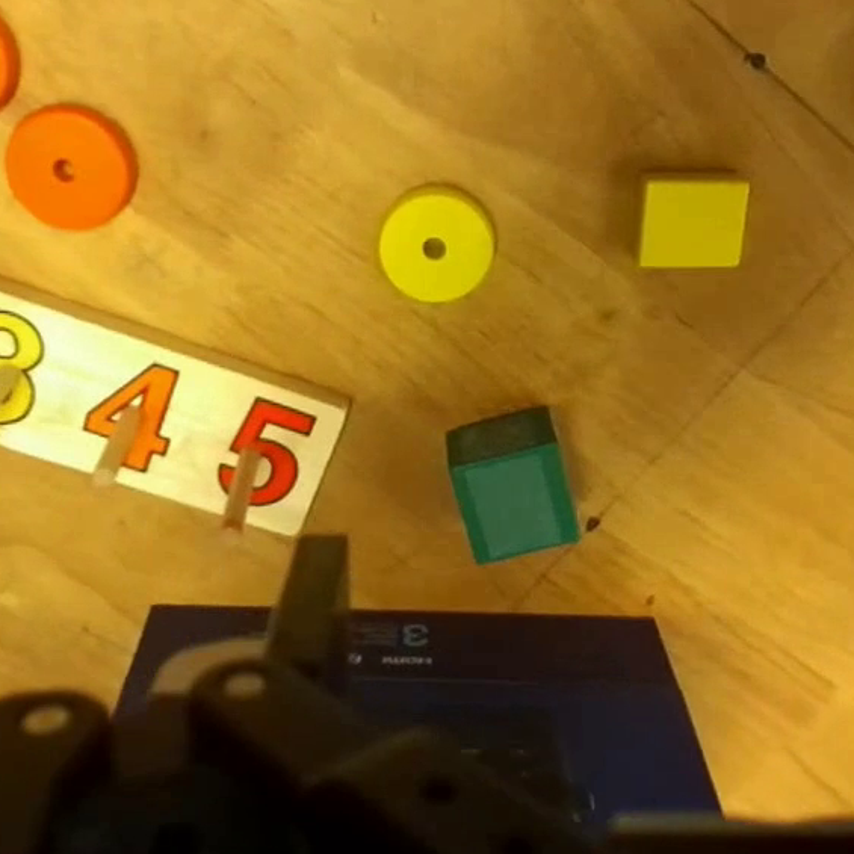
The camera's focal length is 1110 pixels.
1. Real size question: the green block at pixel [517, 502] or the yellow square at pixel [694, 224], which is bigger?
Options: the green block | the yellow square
the green block
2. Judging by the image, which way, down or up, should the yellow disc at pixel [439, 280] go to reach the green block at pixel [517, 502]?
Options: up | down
down
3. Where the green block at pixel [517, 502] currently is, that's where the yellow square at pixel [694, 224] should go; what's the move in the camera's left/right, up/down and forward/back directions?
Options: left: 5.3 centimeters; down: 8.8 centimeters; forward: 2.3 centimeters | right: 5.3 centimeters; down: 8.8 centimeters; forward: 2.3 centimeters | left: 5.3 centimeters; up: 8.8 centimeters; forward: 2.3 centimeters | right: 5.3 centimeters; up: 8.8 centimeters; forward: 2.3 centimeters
left: 5.3 centimeters; down: 8.8 centimeters; forward: 2.3 centimeters
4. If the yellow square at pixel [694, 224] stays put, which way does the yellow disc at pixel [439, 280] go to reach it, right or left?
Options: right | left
right
